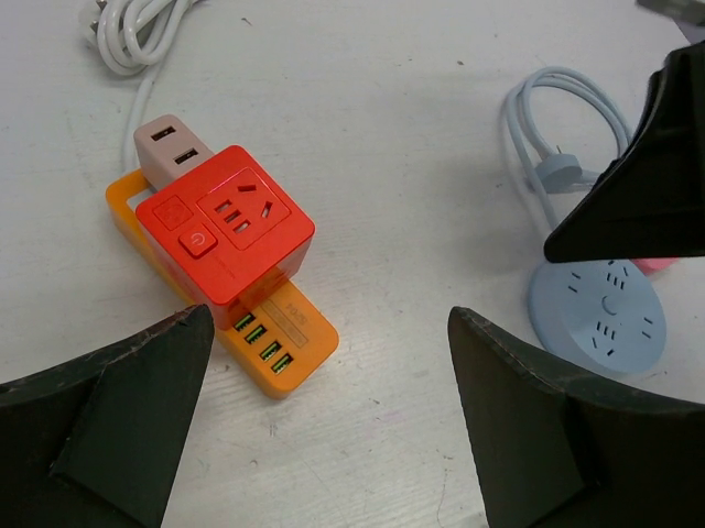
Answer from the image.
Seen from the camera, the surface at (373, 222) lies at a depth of 12.7 in.
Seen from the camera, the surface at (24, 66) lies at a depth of 11.6 in.
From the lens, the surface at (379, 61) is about 15.5 in away.
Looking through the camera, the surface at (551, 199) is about 15.1 in away.
